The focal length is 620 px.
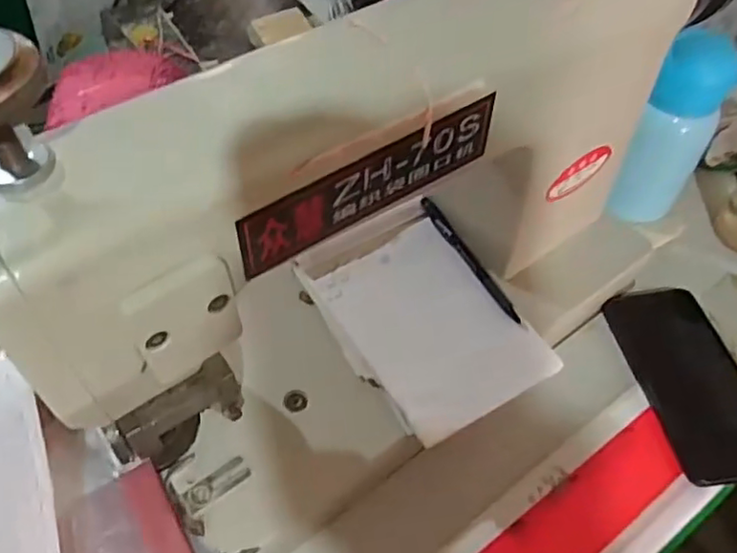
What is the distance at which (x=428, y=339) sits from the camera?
19.12 inches

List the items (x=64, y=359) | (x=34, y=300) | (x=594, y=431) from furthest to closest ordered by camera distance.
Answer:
(x=594, y=431)
(x=64, y=359)
(x=34, y=300)

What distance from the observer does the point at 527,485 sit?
48.1 cm

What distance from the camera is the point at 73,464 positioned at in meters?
0.408

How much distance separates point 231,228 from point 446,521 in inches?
11.55

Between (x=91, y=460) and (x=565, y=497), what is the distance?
340 mm

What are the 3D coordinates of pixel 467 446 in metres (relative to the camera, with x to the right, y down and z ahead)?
(0.078, 0.135, 0.509)

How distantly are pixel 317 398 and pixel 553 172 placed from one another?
0.238 meters

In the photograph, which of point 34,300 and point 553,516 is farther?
point 553,516

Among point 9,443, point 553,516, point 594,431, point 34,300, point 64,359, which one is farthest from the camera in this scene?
point 594,431

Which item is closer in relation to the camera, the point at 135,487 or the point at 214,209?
the point at 214,209

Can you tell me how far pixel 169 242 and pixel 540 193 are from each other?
0.298 metres

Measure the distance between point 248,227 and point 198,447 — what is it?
212mm

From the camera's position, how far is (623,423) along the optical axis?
1.687ft

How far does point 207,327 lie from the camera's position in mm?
302

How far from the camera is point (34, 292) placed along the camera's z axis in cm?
23.7

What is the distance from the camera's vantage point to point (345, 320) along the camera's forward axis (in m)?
0.496

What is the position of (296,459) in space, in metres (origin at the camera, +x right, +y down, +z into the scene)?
(-0.051, 0.128, 0.437)

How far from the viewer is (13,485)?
1.099 feet

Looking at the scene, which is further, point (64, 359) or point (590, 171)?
point (590, 171)

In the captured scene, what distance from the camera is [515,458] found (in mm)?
503

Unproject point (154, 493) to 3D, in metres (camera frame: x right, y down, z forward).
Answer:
(-0.141, 0.143, 0.403)

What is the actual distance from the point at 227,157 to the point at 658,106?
44.3 centimetres
